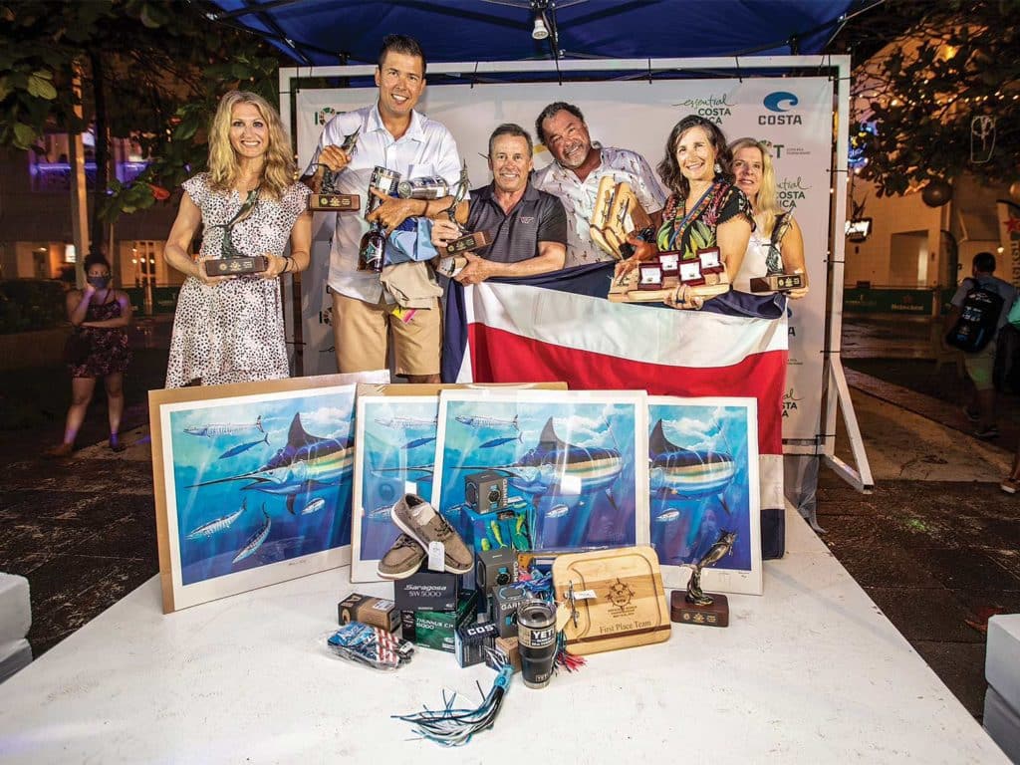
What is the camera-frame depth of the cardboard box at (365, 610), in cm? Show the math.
Edges: (337, 607), (400, 616)
Actual size across the view ≈ 14.2 cm
Apparent size = √((400 − 337)² + (616 − 607)²) = 64 px
Focal length ≈ 740 px
Depth = focal length × actual size ÷ apparent size = 740 × 14.2 ÷ 64 = 164.2 cm
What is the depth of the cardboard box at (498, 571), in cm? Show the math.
Edges: (489, 550), (488, 594)
Actual size across the view ≈ 10.0 cm
Apparent size = √((489 − 488)² + (594 − 550)²) = 44 px
Depth = focal length × actual size ÷ apparent size = 740 × 10.0 ÷ 44 = 168.2 cm
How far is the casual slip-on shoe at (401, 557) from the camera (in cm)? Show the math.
Edges: (415, 540), (384, 579)
Actual size across the view ≈ 11.1 cm
Apparent size = √((415 − 384)² + (579 − 540)²) = 50 px
Depth = focal length × actual size ÷ apparent size = 740 × 11.1 ÷ 50 = 164.3 cm
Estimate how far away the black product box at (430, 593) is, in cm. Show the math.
Edges: (393, 589), (459, 590)
Actual size across the view ≈ 14.3 cm
Apparent size = √((459 − 393)² + (590 − 589)²) = 66 px
Depth = focal length × actual size ÷ apparent size = 740 × 14.3 ÷ 66 = 160.3 cm
